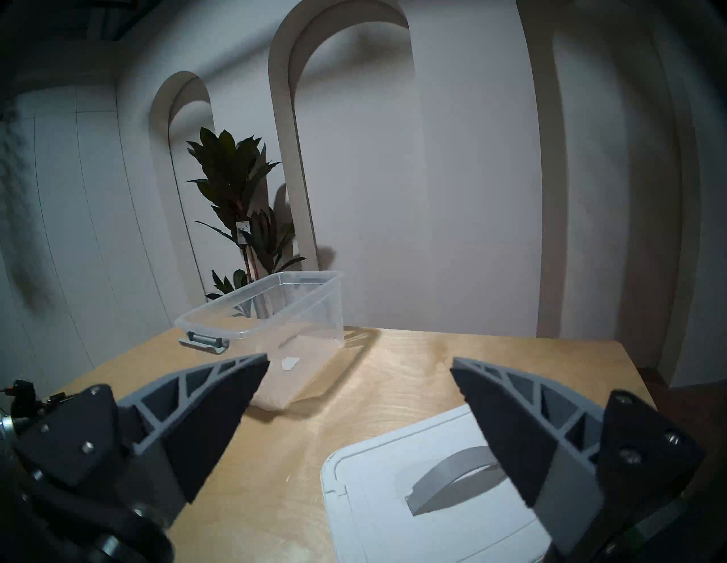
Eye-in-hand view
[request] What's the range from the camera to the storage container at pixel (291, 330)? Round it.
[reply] Around 17 in
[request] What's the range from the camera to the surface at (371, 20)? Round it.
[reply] Around 50 in
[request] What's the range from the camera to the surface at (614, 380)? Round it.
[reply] Around 14 in
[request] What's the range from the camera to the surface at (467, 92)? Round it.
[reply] Around 43 in
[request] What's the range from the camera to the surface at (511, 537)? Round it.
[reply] Around 8 in
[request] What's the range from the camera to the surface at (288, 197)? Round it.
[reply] Around 63 in
